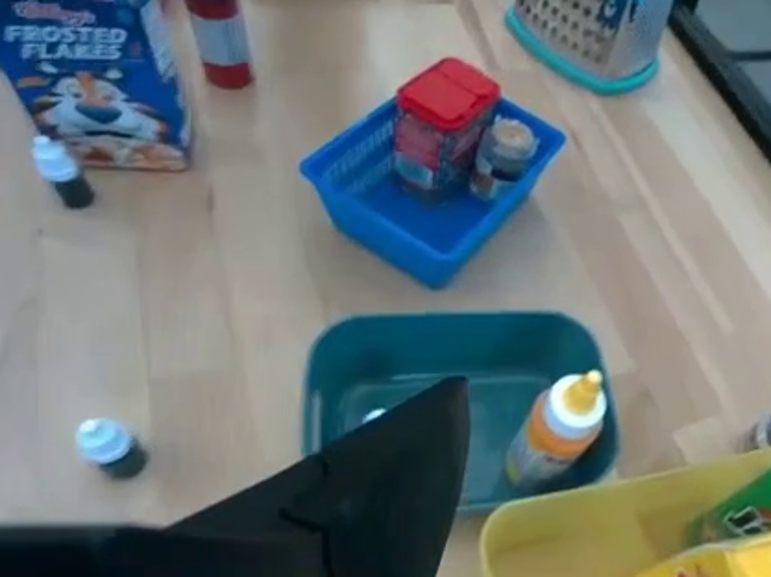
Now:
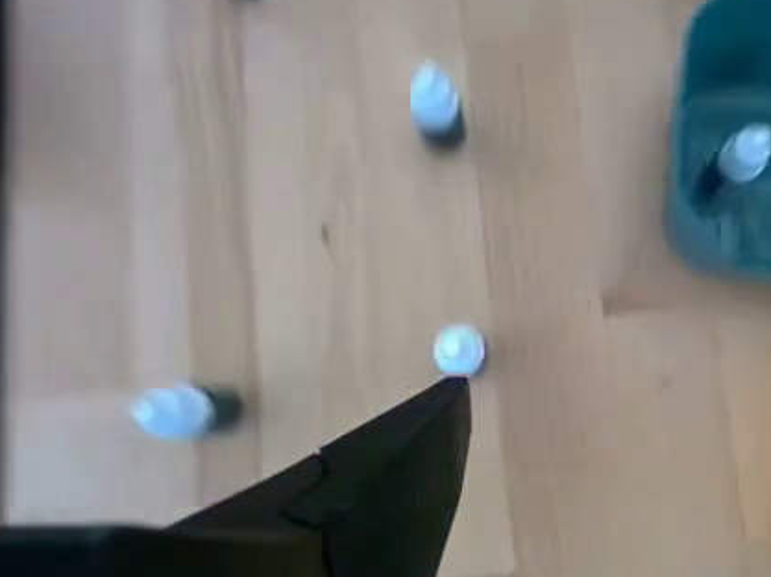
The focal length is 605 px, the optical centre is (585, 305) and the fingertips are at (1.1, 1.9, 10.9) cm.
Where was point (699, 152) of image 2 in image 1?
[349, 427]
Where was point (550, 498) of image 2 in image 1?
out of view
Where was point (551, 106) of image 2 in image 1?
[227, 417]
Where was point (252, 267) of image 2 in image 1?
out of view
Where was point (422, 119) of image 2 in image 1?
[91, 457]
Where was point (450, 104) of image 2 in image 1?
[119, 442]
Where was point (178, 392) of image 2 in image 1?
out of view
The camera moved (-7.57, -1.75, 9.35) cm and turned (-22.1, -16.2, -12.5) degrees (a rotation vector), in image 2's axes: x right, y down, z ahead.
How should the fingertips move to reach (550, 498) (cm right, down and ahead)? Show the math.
Same point in image 1: out of view, so can't triangulate
Depth by eye ≈ 24.0 cm
Right of the camera = (x − centre x) × depth / focal length = (550 − 585) × 24.0 / 605 = -1.4 cm
Down from the camera = (y − centre y) × depth / focal length = (498 − 305) × 24.0 / 605 = 7.7 cm
Offset = (right, down, depth) − fingertips = (-1.4, 7.7, 24.0) − (1.1, 1.9, 10.9) = (-2.5, 5.8, 13.1) cm
Would the fingertips close on that exact spot? no
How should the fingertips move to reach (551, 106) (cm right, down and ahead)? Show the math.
Same point in image 1: (227, 417)
Lens distortion: small
Without the rotation = (227, 417) rotated by (22.1, 16.2, 12.5) degrees = (435, 126)
Disparity in x = 435 − 551 = -116 px
Pixels from centre = 435 − 585 = -150 px
Depth = (focal length × move right − pixels from centre × move ahead) / disparity = (605 × (-7.57) − (-150) × 9.35) / (-116) = (-4579.85 − (-1402.5)) / (-116) = -3177.35 / (-116) = 27.4 cm
Right of the camera = (x − centre x) × depth / focal length = (551 − 585) × 27.4 / 605 = -1.5 cm
Down from the camera = (y − centre y) × depth / focal length = (106 − 305) × 27.4 / 605 = -9.0 cm
Offset = (right, down, depth) − fingertips = (-1.5, -9.0, 27.4) − (1.1, 1.9, 10.9) = (-2.6, -10.9, 16.5) cm
Would the fingertips close on that exact spot? no
